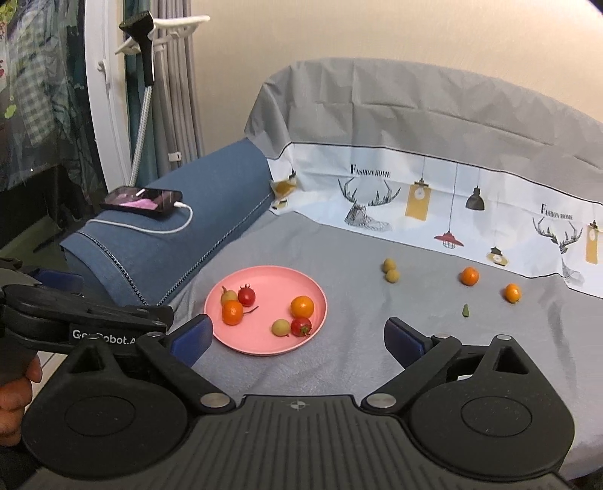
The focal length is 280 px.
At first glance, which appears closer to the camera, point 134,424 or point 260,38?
point 134,424

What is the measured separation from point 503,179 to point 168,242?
825 mm

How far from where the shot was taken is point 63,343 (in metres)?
0.085

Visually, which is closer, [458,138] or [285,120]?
[458,138]

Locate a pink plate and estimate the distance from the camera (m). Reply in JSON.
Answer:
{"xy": [264, 345], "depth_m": 0.402}

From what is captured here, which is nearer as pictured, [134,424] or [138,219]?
[134,424]

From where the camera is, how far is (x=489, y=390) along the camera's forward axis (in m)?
0.053

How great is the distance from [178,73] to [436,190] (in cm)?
101.1

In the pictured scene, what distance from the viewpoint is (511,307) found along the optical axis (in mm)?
442

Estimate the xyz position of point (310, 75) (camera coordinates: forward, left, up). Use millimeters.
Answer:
(714, -32, 518)

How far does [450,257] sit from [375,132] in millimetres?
391

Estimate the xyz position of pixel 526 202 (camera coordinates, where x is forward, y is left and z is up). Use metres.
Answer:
(0.599, -0.642, 0.141)

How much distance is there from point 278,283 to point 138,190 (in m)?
0.320

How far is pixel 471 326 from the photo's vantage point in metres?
0.418

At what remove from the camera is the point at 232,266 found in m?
0.533

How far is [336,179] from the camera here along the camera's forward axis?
0.809m

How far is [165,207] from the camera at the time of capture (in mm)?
425

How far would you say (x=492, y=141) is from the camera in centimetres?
60.8
